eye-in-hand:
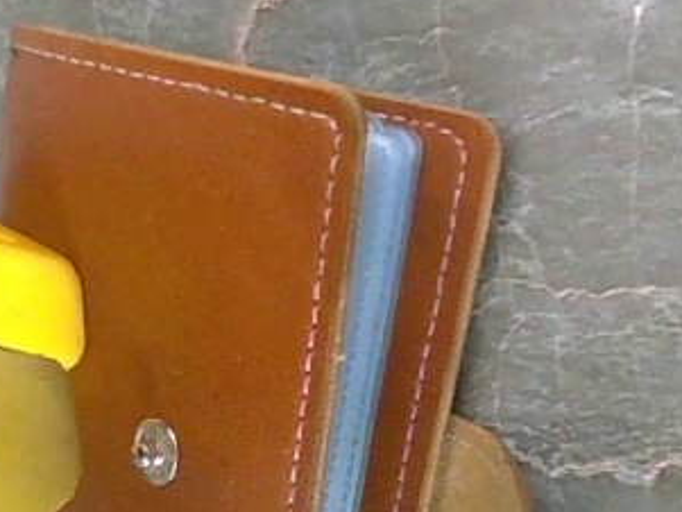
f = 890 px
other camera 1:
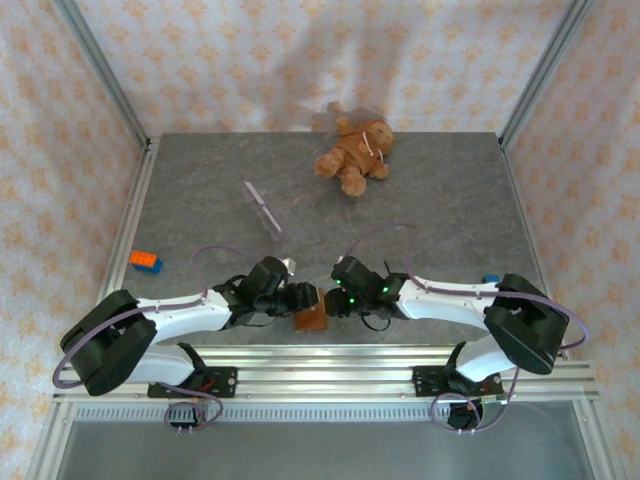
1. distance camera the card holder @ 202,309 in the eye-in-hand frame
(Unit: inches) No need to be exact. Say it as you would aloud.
Five inches
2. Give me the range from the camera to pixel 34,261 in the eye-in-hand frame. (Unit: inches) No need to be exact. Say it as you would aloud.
Five inches
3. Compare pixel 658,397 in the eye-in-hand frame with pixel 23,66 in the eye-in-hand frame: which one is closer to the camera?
Pixel 658,397 in the eye-in-hand frame
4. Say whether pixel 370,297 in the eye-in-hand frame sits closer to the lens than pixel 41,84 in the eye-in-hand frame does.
Yep
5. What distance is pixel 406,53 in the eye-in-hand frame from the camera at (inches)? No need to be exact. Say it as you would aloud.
Five inches
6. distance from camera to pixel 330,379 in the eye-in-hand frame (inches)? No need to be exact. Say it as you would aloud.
Four inches
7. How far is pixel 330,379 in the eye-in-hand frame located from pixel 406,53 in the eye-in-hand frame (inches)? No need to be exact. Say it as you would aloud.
Two inches
